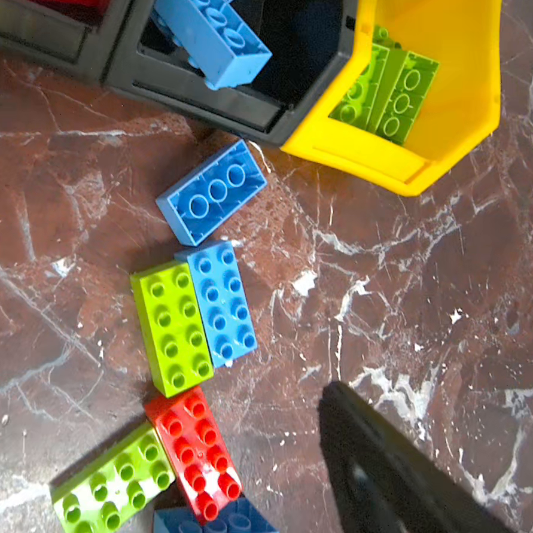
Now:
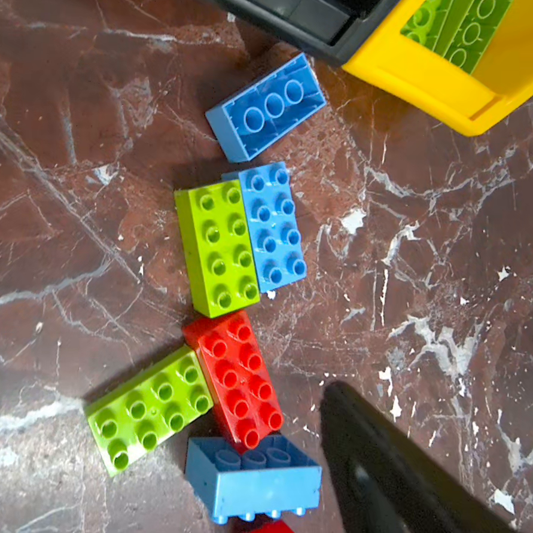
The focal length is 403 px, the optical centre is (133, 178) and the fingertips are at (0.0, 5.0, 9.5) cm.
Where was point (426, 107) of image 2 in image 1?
[363, 175]
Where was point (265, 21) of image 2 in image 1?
[202, 117]
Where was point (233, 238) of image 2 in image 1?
[184, 319]
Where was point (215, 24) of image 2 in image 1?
[162, 114]
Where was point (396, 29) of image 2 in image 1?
[325, 115]
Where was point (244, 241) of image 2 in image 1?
[196, 321]
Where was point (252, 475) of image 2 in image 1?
out of view
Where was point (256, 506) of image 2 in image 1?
out of view
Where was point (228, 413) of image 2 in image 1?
[188, 487]
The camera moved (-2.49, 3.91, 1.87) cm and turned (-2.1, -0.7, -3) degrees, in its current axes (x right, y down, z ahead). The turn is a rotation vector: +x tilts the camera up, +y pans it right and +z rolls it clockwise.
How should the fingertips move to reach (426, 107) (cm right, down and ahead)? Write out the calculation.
In image 1: (363, 175)
Lens distortion: small
Without the rotation = (363, 175) rotated by (2.1, 0.7, 3) degrees = (370, 172)
Parallax in y = 172 − 107 = 65 px
Pixels from centre = 172 − 178 = -6 px
Depth = (focal length × move down − pixels from centre × move ahead) / parallax = (403 × 3.91 − (-6) × 1.87) / 65 = (1575.73 − (-11.22)) / 65 = 1586.95 / 65 = 24.4 cm
Right of the camera ≈ 17.8 cm
Down from the camera ≈ -4.0 cm
Offset = (right, down, depth) − fingertips = (17.8, -4.0, 24.4) − (0.0, 5.0, 9.5) = (17.8, -9.0, 14.9) cm
Between the fingers? no
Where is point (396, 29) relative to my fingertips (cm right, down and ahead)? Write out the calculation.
In image 1: (325, 115)
Lens distortion: small
Without the rotation = (325, 115) rotated by (2.1, 0.7, 3) degrees = (336, 110)
Parallax in y = 110 − 29 = 81 px
Pixels from centre = 110 − 178 = -68 px
Depth = (focal length × move down − pixels from centre × move ahead) / parallax = (403 × 3.91 − (-68) × 1.87) / 81 = (1575.73 − (-127.16)) / 81 = 1702.89 / 81 = 21.0 cm
Right of the camera ≈ 13.7 cm
Down from the camera ≈ -7.3 cm
Offset = (right, down, depth) − fingertips = (13.7, -7.3, 21.0) − (0.0, 5.0, 9.5) = (13.7, -12.3, 11.5) cm
Between the fingers? no
